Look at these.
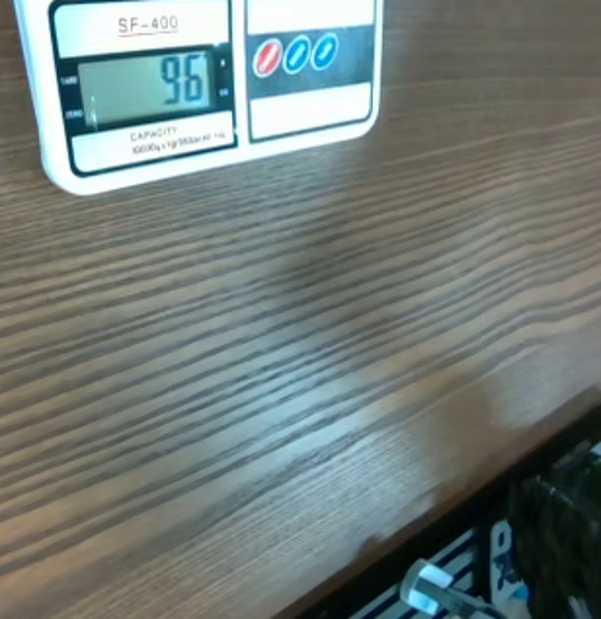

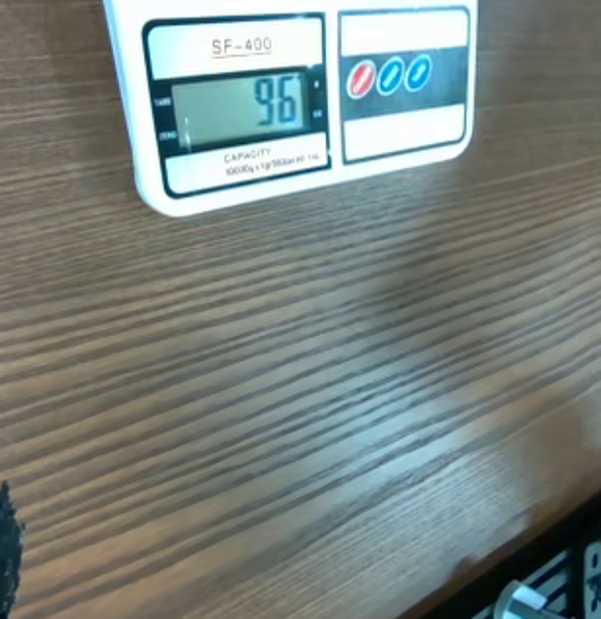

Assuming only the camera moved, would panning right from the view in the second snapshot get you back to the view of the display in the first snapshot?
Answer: yes
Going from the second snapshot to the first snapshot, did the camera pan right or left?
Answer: right
